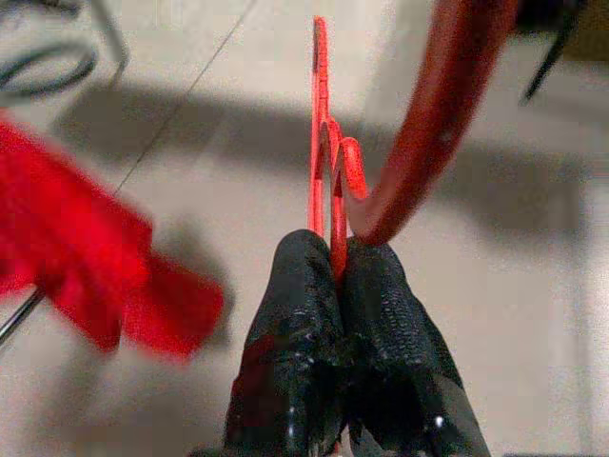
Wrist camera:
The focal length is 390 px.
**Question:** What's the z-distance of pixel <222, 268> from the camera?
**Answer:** 0.848 m

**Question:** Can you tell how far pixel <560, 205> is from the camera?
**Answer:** 0.893 m

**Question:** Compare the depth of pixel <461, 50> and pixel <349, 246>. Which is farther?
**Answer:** pixel <349, 246>

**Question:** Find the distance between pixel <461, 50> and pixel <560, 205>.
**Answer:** 1.031 m

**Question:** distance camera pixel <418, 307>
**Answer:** 0.067 m

